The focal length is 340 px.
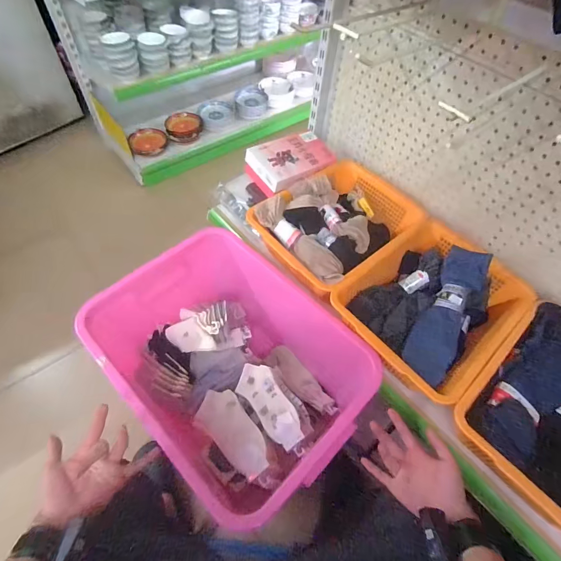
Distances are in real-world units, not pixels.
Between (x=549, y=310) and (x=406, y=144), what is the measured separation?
1.599ft

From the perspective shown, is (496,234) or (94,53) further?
(94,53)

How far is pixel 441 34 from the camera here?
675 millimetres

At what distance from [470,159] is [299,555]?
84.1 cm

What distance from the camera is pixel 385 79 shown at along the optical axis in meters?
0.810

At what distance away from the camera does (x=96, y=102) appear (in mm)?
1678

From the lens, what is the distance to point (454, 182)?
0.818m

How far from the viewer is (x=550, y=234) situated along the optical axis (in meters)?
0.716

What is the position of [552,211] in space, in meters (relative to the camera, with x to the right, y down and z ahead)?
(0.545, -0.137, 0.690)

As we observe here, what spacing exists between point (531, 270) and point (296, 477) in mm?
679

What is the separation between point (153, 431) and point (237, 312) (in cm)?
45.6

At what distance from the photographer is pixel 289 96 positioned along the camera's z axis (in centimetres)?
196.5

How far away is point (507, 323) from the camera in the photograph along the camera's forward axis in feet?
2.221

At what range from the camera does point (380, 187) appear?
92.8 centimetres

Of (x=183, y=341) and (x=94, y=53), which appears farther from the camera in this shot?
(x=94, y=53)

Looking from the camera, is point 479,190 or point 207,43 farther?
point 207,43

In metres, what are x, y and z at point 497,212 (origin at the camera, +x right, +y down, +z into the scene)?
(0.488, -0.152, 0.775)

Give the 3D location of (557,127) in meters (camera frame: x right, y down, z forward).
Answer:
(0.491, -0.270, 0.611)

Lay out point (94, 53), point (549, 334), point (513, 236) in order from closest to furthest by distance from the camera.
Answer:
point (549, 334), point (513, 236), point (94, 53)

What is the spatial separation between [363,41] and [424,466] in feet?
2.928

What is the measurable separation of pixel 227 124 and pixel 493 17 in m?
1.491

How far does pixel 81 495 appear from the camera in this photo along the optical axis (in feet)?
1.658

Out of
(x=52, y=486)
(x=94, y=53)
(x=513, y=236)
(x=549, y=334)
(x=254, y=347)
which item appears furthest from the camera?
(x=94, y=53)
